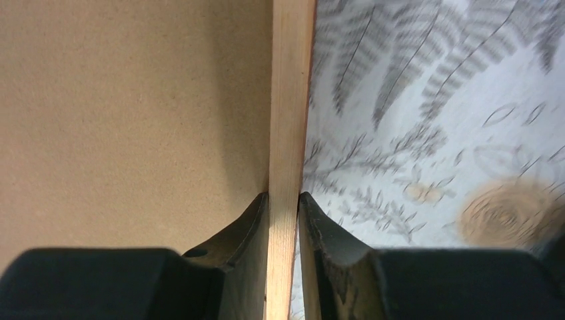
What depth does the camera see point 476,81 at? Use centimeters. Somewhere near 11.7 cm.
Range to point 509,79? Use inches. It's roughly 4.5 in from the lens.
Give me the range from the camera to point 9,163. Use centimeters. Depth: 16.4 cm.
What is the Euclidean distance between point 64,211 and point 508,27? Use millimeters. Estimated: 246 mm.
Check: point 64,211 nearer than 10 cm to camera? no
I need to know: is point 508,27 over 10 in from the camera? no
